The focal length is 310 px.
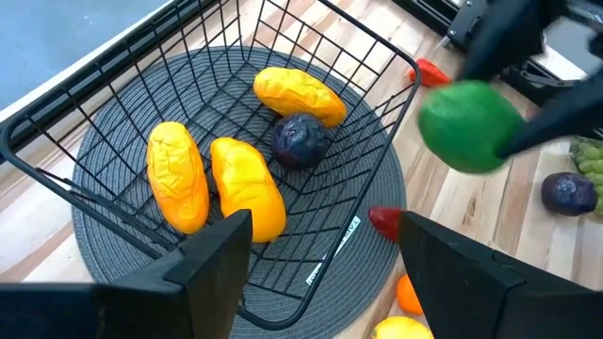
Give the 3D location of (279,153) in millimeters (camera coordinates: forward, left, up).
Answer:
(326, 26, 21)

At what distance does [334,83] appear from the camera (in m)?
0.422

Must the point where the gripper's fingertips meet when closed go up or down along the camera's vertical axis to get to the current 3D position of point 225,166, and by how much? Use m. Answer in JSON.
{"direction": "up", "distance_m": 0.025}

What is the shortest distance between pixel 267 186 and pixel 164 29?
253 mm

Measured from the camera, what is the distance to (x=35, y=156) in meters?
0.295

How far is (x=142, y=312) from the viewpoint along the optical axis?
0.141 feet

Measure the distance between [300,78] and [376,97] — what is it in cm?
14.5

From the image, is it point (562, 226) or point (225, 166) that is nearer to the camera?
point (225, 166)

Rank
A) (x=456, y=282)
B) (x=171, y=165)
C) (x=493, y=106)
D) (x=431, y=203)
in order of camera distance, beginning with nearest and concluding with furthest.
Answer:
(x=456, y=282)
(x=493, y=106)
(x=171, y=165)
(x=431, y=203)

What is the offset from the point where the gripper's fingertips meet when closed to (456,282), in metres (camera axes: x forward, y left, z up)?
(-0.034, -0.028, -0.008)

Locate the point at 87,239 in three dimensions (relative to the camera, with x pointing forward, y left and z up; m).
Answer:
(0.282, 0.202, -0.063)

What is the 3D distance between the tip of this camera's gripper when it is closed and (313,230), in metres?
0.237

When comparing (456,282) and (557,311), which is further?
(456,282)

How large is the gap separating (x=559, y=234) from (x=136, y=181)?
1.843ft

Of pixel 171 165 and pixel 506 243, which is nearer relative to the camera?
pixel 171 165

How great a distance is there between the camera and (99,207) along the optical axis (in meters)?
0.295

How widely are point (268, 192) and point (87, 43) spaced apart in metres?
0.282

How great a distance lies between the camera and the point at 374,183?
384 mm

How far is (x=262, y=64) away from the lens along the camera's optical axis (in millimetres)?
403

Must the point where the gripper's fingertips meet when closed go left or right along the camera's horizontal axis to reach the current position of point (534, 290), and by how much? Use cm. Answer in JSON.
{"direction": "right", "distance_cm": 3.4}

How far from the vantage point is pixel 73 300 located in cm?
3.4

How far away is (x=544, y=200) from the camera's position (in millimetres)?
442

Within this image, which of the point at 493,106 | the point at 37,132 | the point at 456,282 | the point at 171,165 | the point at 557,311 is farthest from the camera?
the point at 37,132

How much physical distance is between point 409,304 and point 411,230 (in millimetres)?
267

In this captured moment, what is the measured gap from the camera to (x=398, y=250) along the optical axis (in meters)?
0.360

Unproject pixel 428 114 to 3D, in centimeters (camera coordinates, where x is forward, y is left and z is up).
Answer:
(15.5, -6.3, 2.9)

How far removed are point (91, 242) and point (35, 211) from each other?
58 millimetres
